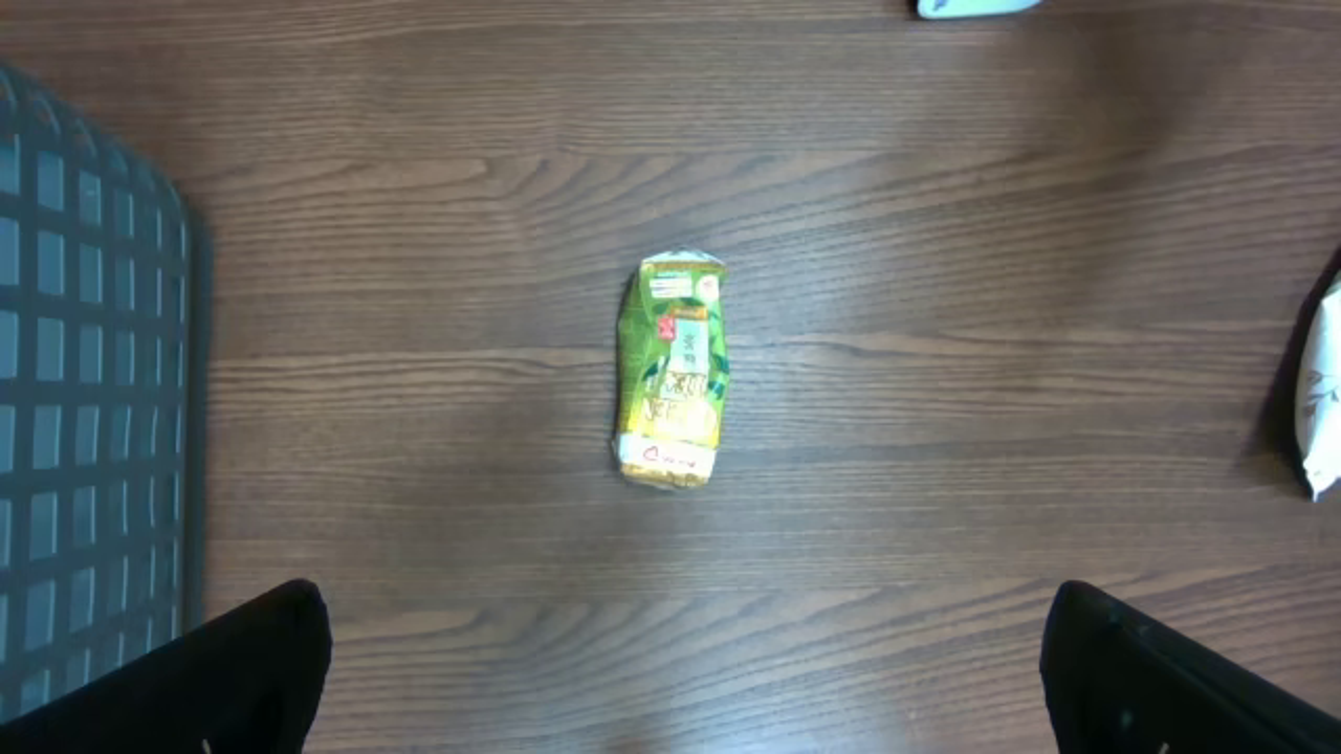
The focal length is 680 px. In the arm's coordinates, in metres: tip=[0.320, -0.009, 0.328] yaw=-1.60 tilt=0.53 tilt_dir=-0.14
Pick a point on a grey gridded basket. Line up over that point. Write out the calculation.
Grey gridded basket: at (105, 250)
Where the gripper would land: (636, 472)
Error right in the picture ≈ -0.261 m
Error up in the picture ≈ 0.110 m
Picture right, in the arm's axes = (cos(yaw), sin(yaw)) = (cos(-1.60), sin(-1.60)) = (-0.029, -1.000)
Picture up, in the arm's axes = (-sin(yaw), cos(yaw)) = (1.000, -0.029)
Move = error right * picture right + error up * picture up = -0.261 * (-0.029, -1.000) + 0.110 * (1.000, -0.029) = (0.118, 0.258) m
New position = tip + move = (0.320, -0.009) + (0.118, 0.258) = (0.438, 0.249) m
Length of the move = sqrt(0.118^2 + 0.258^2) = 0.284 m
Lined up before the move (within 0.02 m)? 0.284 >= 0.02, so no
